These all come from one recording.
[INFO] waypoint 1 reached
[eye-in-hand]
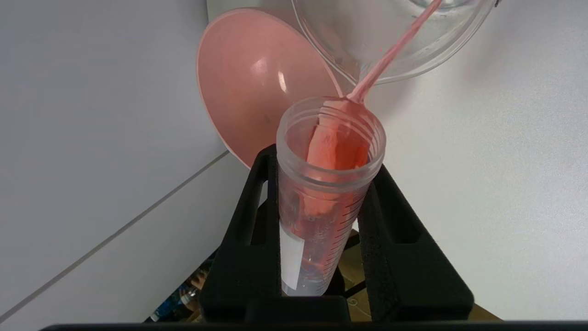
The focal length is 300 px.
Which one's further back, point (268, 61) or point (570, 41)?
point (268, 61)
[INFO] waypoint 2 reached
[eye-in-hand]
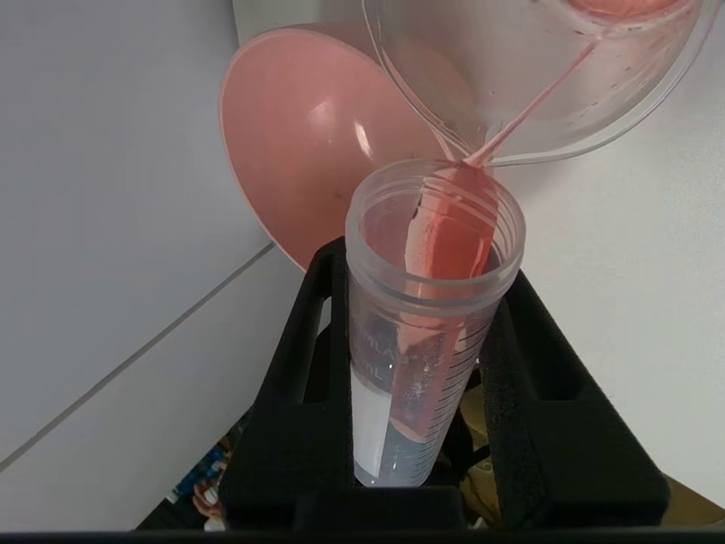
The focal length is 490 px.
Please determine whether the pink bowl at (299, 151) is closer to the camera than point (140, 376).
Yes.
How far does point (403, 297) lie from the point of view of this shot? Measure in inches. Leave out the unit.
3.6
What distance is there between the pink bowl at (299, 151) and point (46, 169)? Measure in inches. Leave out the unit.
5.3
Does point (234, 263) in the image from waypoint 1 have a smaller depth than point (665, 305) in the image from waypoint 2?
Yes.
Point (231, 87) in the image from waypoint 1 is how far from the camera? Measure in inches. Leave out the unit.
11.0
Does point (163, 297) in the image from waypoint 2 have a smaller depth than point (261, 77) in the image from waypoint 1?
No.
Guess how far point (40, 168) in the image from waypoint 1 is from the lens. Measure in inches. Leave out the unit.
9.6
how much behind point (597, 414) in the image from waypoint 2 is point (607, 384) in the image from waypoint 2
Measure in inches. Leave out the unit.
9.4
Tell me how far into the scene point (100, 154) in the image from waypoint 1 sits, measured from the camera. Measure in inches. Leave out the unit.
11.2
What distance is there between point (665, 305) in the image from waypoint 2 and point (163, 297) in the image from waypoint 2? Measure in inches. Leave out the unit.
13.3
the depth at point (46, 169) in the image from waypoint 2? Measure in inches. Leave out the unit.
10.0
